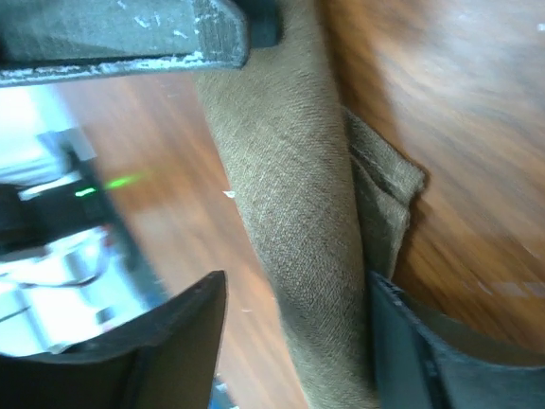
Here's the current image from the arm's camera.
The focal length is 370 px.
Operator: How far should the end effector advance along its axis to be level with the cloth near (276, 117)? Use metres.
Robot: 0.027 m
